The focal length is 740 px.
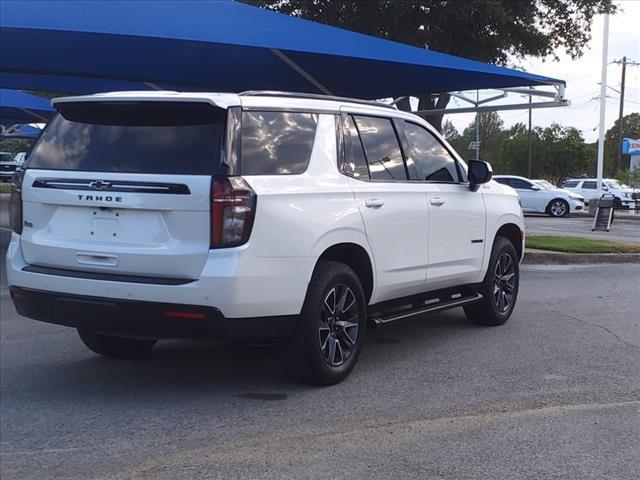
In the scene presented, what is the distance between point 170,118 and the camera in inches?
190

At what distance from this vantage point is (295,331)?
4965mm

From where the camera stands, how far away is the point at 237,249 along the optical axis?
14.9 feet

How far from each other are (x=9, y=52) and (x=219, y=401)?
10.0 meters

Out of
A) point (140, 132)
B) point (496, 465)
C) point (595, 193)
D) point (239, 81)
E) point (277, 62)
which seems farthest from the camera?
point (595, 193)

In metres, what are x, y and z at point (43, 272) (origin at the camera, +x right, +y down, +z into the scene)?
(-1.85, 0.22, 4.95)

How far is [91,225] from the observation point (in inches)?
189

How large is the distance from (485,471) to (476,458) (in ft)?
0.53

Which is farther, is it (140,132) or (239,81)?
(239,81)

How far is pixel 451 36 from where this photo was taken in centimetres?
1966

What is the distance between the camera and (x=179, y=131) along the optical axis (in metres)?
4.80

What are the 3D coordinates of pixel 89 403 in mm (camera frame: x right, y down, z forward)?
(-1568, 1112, 5023)

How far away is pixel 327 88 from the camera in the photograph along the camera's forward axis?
1562 centimetres

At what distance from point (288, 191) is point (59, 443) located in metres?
2.07

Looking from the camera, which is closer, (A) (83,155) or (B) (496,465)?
(B) (496,465)

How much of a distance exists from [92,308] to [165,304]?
528mm

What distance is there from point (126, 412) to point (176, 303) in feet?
2.93

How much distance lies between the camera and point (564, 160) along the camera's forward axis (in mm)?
63719

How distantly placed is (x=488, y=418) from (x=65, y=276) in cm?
290

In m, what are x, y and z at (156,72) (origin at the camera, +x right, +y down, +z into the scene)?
(-3.33, -3.42, 15.05)

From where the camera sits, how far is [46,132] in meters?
5.26

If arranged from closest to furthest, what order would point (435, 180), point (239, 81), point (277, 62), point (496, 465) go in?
point (496, 465) → point (435, 180) → point (277, 62) → point (239, 81)

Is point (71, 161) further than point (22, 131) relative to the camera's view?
No
